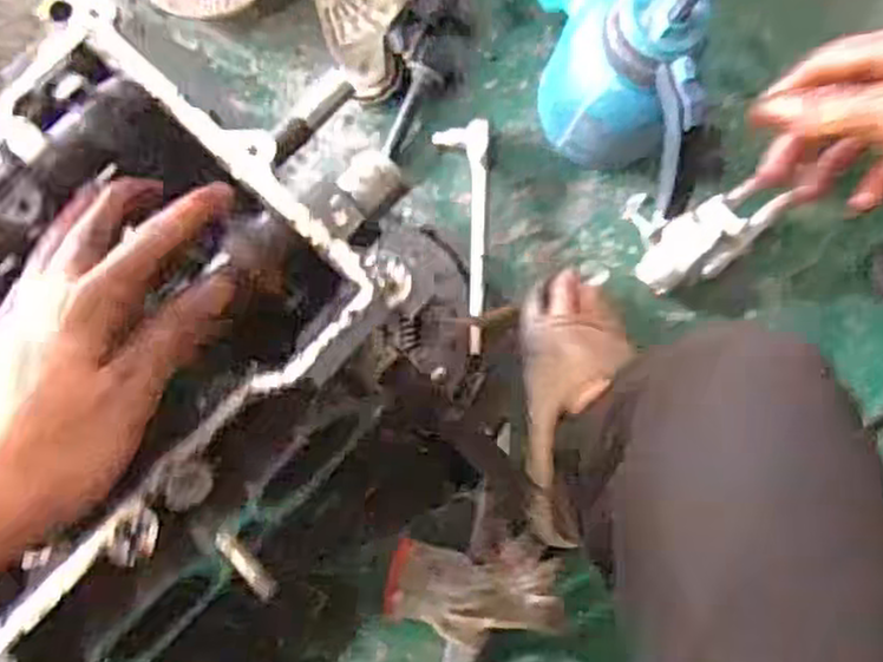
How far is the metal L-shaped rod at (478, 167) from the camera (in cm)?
89.2
